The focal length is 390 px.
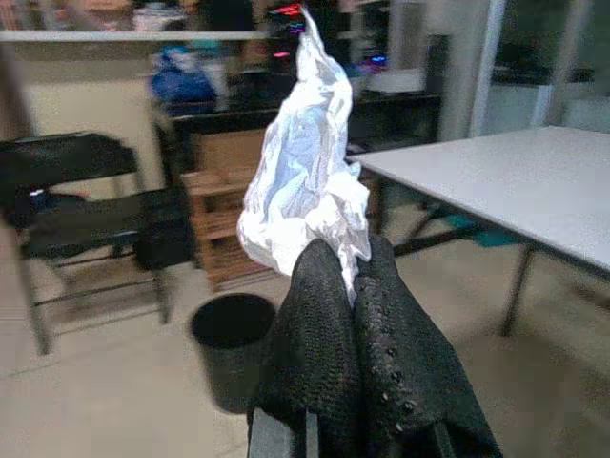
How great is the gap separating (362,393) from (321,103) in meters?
0.100

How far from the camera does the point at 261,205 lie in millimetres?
125

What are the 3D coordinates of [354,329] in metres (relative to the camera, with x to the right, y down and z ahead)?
(0.008, 0.017, 0.066)

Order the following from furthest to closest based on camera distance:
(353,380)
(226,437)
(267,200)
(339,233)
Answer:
(226,437) > (267,200) > (339,233) > (353,380)

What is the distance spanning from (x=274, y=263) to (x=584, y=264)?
469mm

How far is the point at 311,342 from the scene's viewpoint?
62 millimetres

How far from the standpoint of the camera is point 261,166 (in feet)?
0.441

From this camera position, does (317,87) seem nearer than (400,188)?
Yes

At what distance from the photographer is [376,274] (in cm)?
7.7

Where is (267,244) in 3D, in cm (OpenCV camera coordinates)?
(-1.3, 0.5, 12.3)

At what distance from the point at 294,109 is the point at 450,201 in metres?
0.548

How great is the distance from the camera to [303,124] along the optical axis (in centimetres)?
13.2

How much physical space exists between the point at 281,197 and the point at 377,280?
5.8 cm

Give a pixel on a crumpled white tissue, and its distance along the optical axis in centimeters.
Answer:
(305, 172), 12.9 centimeters

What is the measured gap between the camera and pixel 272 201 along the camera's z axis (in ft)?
0.409

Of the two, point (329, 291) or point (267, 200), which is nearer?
point (329, 291)

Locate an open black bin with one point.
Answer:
(231, 348)

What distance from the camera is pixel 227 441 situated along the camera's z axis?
38.01 inches

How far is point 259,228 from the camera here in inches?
4.91
